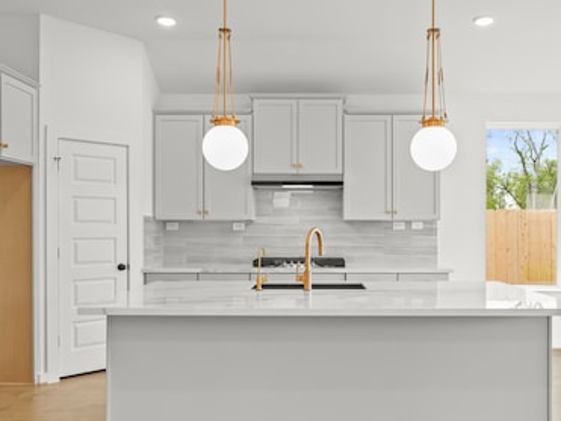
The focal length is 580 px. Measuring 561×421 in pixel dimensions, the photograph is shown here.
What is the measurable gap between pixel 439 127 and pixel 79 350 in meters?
3.46

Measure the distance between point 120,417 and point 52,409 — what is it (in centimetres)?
124

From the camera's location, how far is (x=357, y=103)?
595 centimetres

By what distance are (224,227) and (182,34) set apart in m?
1.94

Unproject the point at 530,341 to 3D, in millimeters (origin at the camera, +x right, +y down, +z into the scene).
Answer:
(1260, 660, 2856)

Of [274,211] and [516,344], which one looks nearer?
[516,344]

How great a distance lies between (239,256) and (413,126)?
2171 millimetres

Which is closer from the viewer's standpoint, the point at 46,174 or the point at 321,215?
the point at 46,174

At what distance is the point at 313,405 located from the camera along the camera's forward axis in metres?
2.93

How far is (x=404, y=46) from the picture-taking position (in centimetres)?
522

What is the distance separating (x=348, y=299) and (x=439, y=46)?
2.89 meters

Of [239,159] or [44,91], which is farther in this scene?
[44,91]

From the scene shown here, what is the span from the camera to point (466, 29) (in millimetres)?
4816

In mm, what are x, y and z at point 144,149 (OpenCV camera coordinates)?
(-1247, -563, 5442)

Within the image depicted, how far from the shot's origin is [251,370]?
9.64 feet

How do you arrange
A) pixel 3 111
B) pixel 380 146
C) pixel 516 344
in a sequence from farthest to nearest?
pixel 380 146, pixel 3 111, pixel 516 344

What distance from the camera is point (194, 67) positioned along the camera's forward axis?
18.4 feet

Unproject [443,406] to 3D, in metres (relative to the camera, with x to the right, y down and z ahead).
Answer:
(0.83, 0.99, 2.89)

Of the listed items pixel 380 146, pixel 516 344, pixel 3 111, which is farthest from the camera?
pixel 380 146

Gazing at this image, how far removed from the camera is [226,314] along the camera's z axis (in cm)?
257

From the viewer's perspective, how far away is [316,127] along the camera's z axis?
5.61m

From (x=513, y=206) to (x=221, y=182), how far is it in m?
3.03

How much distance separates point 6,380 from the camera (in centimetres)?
461
